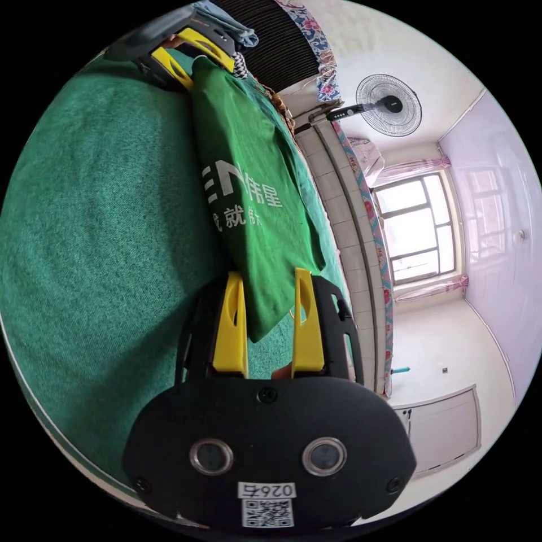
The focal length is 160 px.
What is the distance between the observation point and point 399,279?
2.76 m

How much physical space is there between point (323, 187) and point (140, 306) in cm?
151.5

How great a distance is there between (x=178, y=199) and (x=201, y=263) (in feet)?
0.18

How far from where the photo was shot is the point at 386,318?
1358mm

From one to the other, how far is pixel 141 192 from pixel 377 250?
60.99 inches

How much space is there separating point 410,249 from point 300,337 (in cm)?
371.1

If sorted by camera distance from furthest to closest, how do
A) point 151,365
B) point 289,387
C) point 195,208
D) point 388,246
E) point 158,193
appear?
1. point 388,246
2. point 195,208
3. point 158,193
4. point 151,365
5. point 289,387

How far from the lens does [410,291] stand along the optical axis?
247.1 cm

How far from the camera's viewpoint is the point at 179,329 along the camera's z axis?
3.62 inches

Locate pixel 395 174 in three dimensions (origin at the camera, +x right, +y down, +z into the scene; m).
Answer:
(2.238, -1.774, 2.027)

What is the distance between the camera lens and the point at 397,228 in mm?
2520

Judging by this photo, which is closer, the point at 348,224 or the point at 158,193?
the point at 158,193

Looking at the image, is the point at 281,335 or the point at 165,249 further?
the point at 281,335

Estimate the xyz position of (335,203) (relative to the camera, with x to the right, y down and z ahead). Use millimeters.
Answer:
(555, -610, 1268)

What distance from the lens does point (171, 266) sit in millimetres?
96

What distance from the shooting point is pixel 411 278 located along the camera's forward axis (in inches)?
101.49

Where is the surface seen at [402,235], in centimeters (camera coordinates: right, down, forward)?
(260.6, -74.6, 250.0)

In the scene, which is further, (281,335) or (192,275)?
(281,335)

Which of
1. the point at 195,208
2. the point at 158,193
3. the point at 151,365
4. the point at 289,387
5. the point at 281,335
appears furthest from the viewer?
the point at 281,335

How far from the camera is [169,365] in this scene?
3.10 inches

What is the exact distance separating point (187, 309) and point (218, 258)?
53mm

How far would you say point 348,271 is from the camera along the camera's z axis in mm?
1429

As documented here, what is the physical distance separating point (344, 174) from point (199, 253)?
1468 mm
